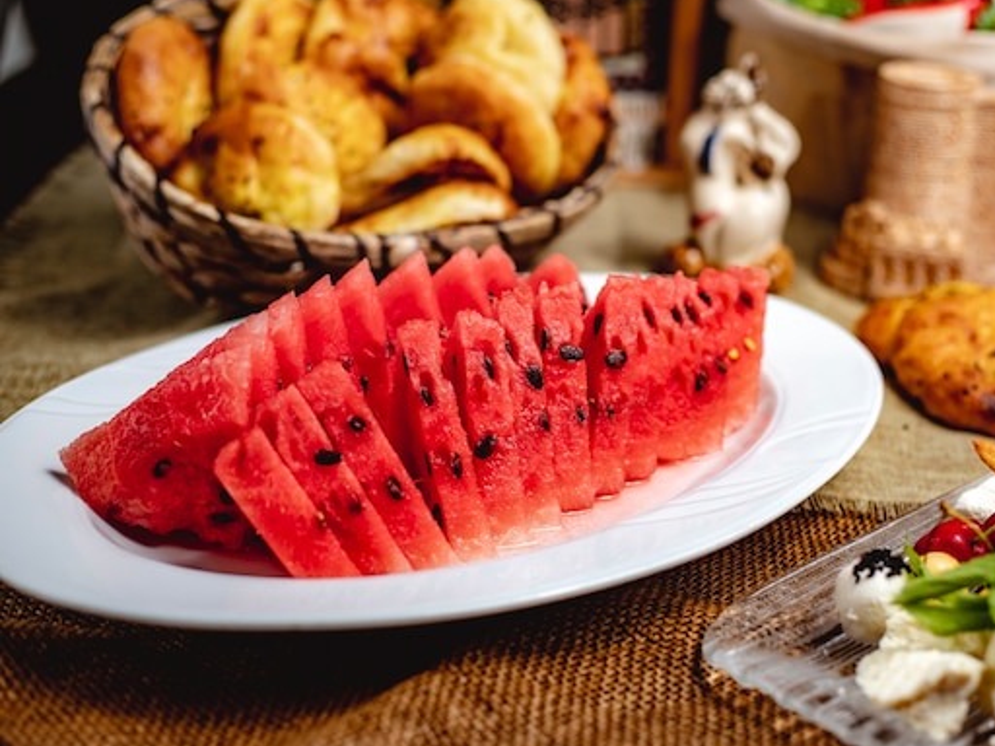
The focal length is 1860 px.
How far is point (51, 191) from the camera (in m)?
1.297
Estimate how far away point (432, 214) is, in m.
0.980
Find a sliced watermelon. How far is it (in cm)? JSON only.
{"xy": [440, 441], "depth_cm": 77.8}
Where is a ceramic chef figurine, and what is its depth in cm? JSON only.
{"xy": [737, 177], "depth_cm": 114.8}
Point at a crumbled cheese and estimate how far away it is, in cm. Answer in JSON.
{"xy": [922, 686], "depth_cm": 70.0}
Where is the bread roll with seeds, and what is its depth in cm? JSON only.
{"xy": [438, 208], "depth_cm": 98.2}
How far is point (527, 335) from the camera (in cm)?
80.6
